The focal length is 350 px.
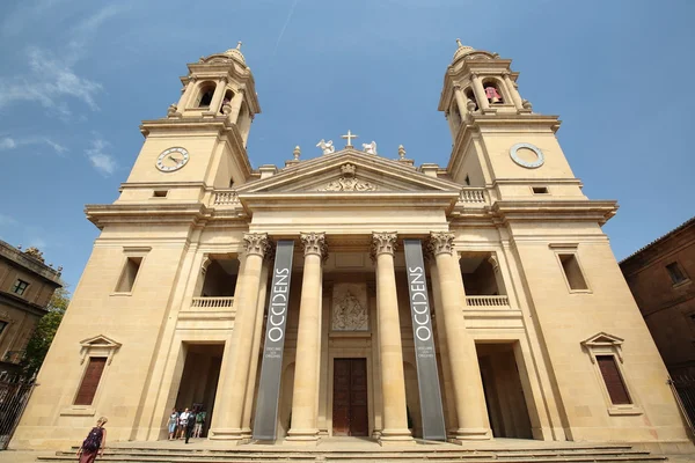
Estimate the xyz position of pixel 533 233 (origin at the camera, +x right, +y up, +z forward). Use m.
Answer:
(9.93, -0.09, 18.56)

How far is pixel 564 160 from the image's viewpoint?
21.8 m

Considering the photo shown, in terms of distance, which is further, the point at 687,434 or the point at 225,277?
the point at 225,277

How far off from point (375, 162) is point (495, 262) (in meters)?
8.48

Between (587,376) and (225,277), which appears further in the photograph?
(225,277)

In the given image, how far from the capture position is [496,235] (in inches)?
761

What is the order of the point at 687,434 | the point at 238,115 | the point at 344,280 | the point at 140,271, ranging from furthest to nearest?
1. the point at 238,115
2. the point at 344,280
3. the point at 140,271
4. the point at 687,434

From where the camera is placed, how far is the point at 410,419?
1816 centimetres

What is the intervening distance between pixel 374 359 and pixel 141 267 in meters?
13.4

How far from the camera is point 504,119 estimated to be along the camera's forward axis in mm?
23172

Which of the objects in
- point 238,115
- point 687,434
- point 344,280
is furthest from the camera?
point 238,115

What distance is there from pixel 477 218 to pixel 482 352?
7746mm

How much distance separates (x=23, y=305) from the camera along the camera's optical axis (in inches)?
1160

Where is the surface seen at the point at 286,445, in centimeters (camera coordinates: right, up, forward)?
(-225, -791, 1286)

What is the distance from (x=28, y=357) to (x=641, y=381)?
45.4m

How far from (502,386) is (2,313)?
37243mm

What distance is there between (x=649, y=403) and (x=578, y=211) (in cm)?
933

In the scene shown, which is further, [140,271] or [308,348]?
[140,271]

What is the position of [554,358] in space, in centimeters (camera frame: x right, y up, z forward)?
(912, -560, 1534)

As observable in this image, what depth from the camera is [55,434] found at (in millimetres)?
14102

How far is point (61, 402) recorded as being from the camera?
1477cm

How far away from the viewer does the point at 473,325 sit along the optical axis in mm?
16891

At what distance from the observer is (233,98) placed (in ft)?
88.9
